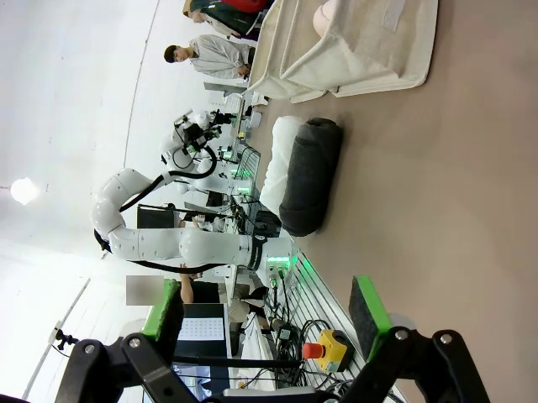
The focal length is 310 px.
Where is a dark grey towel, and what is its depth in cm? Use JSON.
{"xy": [318, 140], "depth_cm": 48.6}
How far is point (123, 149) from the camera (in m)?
3.88
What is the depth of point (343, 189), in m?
0.49
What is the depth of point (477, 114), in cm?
23.0
